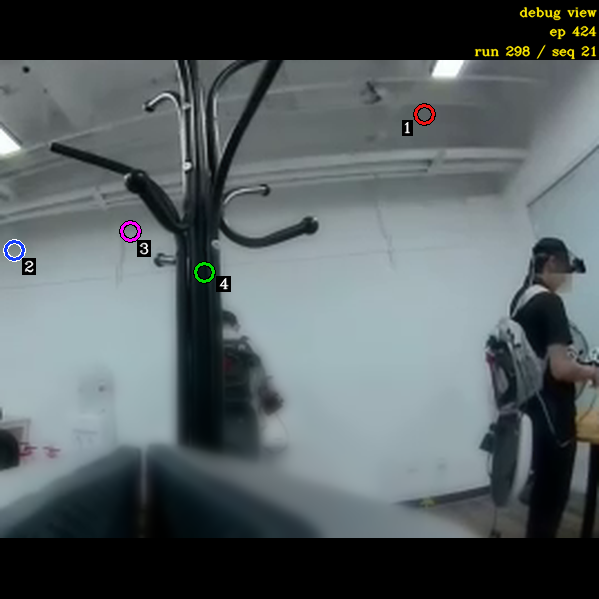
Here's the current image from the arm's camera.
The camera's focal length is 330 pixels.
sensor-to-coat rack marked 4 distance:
35 cm
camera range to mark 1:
330 cm
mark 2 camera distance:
271 cm
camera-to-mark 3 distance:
299 cm
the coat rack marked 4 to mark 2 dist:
380 cm
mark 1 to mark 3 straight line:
318 cm
